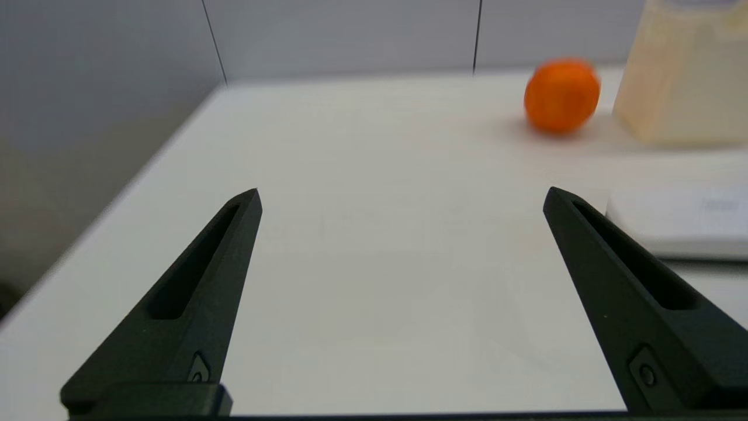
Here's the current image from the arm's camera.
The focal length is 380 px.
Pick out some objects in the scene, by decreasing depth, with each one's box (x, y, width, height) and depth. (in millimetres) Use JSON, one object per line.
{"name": "orange ball", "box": [524, 58, 76, 76], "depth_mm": 391}
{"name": "beige plastic container", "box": [614, 0, 134, 144], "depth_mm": 353}

